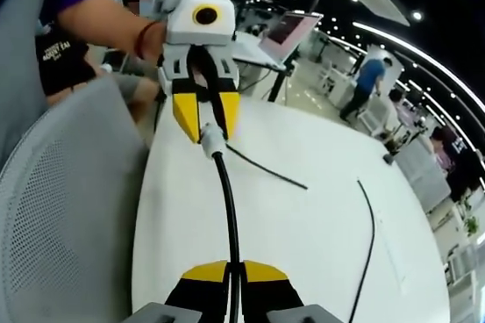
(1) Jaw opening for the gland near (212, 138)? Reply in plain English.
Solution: About 1.9 centimeters across.
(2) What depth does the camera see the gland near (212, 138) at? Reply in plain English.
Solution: That's 15.3 centimeters.
